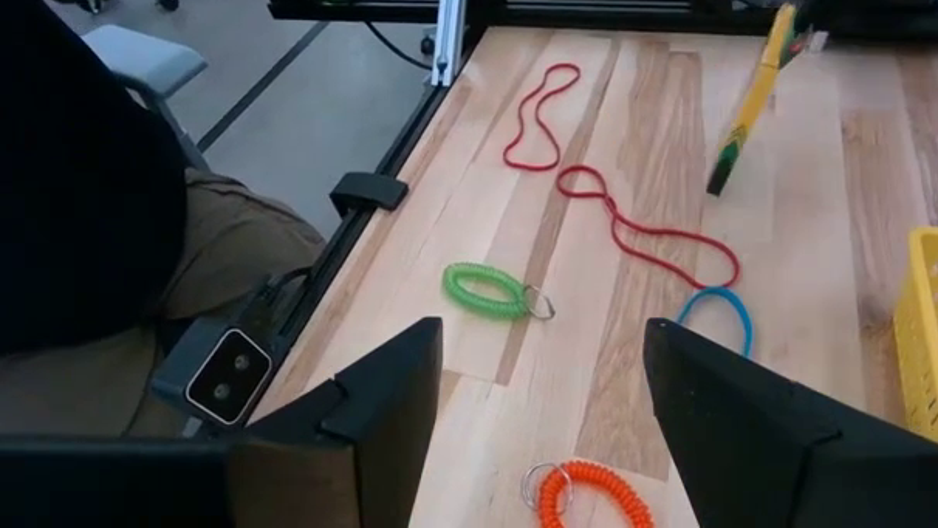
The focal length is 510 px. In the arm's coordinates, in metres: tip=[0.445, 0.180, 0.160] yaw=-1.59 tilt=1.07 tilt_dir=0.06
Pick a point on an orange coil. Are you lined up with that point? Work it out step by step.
Orange coil: pixel (585, 473)
Where the gripper would land, going straight down: (570, 521)
Gap right in the image: about 0.010 m
Gap up in the image: about 0.020 m
Image right, in the arm's axes = (cos(yaw), sin(yaw)) = (cos(-1.59), sin(-1.59)) = (-0.019, -1.000)
Image up, in the arm's axes = (-sin(yaw), cos(yaw)) = (1.000, -0.019)
Move = gap right * image right + gap up * image up = 0.010 * (-0.019, -1.000) + 0.020 * (1.000, -0.019) = (0.020, -0.010) m
Target = tip + move = (0.445, 0.180) + (0.020, -0.010) = (0.465, 0.170) m
Length of the move = sqrt(0.020^2 + (-0.010)^2) = 0.022 m
Lined up (within 0.02 m)? 0.022 >= 0.02, so no
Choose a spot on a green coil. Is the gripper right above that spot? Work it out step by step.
Green coil: pixel (511, 308)
Where the gripper would land, going straight down: (570, 521)
Gap right in the image: about -0.024 m
Gap up in the image: about 0.117 m
Image right, in the arm's axes = (cos(yaw), sin(yaw)) = (cos(-1.59), sin(-1.59)) = (-0.019, -1.000)
Image up, in the arm's axes = (-sin(yaw), cos(yaw)) = (1.000, -0.019)
Move = gap right * image right + gap up * image up = -0.024 * (-0.019, -1.000) + 0.117 * (1.000, -0.019) = (0.117, 0.022) m
Target = tip + move = (0.445, 0.180) + (0.117, 0.022) = (0.562, 0.202) m
Length of the move = sqrt(0.117^2 + 0.022^2) = 0.119 m
Lined up (within 0.02 m)? 0.119 >= 0.02, so no
